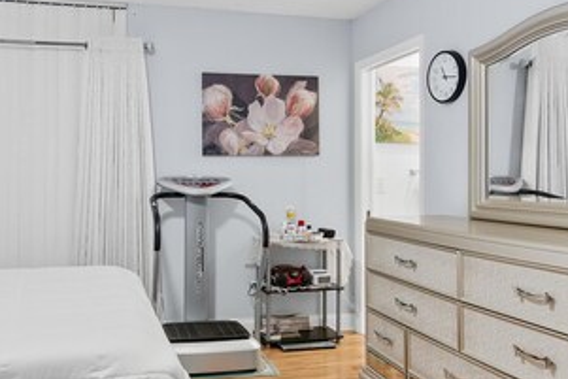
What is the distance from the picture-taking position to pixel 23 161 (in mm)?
3851

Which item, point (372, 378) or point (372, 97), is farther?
point (372, 97)

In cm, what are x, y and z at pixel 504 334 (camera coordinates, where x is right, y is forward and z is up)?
(81, 220, -54)

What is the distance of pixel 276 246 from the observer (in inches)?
170

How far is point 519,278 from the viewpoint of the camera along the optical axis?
2.13 meters

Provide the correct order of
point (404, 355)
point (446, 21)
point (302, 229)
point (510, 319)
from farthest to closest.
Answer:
point (302, 229) > point (446, 21) > point (404, 355) > point (510, 319)

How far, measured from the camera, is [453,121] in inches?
141

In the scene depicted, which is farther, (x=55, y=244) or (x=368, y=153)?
(x=368, y=153)

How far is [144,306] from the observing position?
2081mm

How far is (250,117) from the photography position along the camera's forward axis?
4.46m

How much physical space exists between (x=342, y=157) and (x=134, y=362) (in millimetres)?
3447

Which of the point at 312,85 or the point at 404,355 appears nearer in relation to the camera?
the point at 404,355

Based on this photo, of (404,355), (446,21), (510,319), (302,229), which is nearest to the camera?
(510,319)

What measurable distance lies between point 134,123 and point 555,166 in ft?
8.95

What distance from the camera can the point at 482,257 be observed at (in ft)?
7.62

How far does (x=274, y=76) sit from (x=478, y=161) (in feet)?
6.41

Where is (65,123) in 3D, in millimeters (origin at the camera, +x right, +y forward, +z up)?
(-1613, 3951, 484)

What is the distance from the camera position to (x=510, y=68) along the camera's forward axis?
115 inches

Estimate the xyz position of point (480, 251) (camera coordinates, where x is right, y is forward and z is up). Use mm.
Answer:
(765, 2327, -248)

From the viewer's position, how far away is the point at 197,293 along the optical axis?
4108 millimetres

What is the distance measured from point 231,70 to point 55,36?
4.39 feet

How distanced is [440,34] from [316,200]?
64.5 inches

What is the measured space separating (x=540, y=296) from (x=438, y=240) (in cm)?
61
